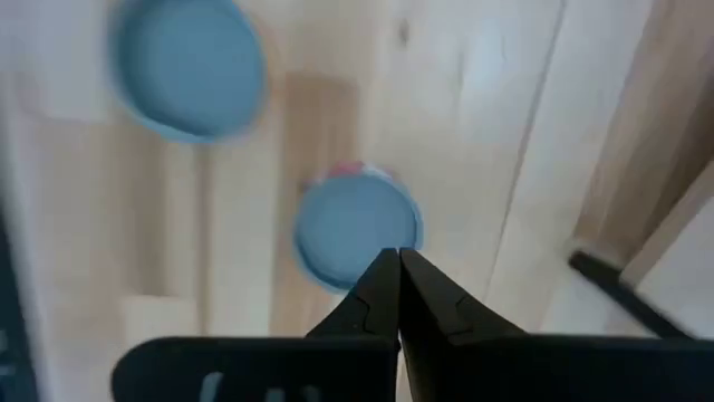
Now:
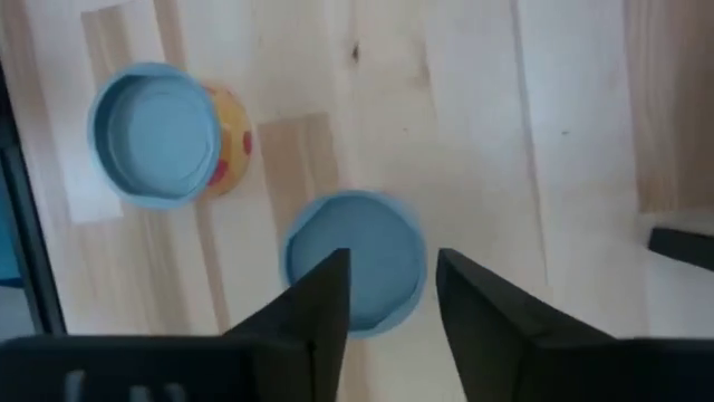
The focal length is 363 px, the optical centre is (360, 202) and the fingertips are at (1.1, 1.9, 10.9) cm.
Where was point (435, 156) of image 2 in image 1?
[443, 150]
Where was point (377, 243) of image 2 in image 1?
[379, 222]
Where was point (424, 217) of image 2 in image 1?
[417, 197]
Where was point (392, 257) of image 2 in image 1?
[387, 235]
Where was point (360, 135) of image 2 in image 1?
[384, 114]
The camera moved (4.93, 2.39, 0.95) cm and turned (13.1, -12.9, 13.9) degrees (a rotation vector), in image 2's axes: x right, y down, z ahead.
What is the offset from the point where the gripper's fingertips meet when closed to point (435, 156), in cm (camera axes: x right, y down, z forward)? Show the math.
In image 1: (443, 150)
Lens distortion: small
Without the rotation = (443, 150) rotated by (-13.1, 12.9, -13.9) degrees = (527, 202)
Parallax in x = 527 - 435 = 92 px
Pixels from centre = 527 - 360 = 167 px
Depth = (focal length * move right - pixels from centre * move ahead) / parallax = (363 * 4.93 - 167 * 0.95) / 92 = (1789.59 - 158.65) / 92 = 1630.94 / 92 = 17.7 cm
Right of the camera = (x - centre x) * depth / focal length = (435 - 360) * 17.7 / 363 = 3.7 cm
Down from the camera = (y - centre y) * depth / focal length = (156 - 202) * 17.7 / 363 = -2.2 cm
Offset = (right, down, depth) - fingertips = (3.7, -2.2, 17.7) - (1.1, 1.9, 10.9) = (2.6, -4.1, 6.8) cm
Would closing now pinch that exact spot? no
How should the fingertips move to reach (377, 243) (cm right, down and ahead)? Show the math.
In image 1: (379, 222)
Lens distortion: small
Without the rotation = (379, 222) rotated by (-13.1, 12.9, -13.9) degrees = (481, 294)
Parallax in x = 481 - 377 = 104 px
Pixels from centre = 481 - 360 = 121 px
Depth = (focal length * move right - pixels from centre * move ahead) / parallax = (363 * 4.93 - 121 * 0.95) / 104 = (1789.59 - 114.95) / 104 = 1674.64 / 104 = 16.1 cm
Right of the camera = (x - centre x) * depth / focal length = (377 - 360) * 16.1 / 363 = 0.8 cm
Down from the camera = (y - centre y) * depth / focal length = (243 - 202) * 16.1 / 363 = 1.8 cm
Offset = (right, down, depth) - fingertips = (0.8, 1.8, 16.1) - (1.1, 1.9, 10.9) = (-0.3, -0.1, 5.2) cm
Would closing now pinch that exact spot? no
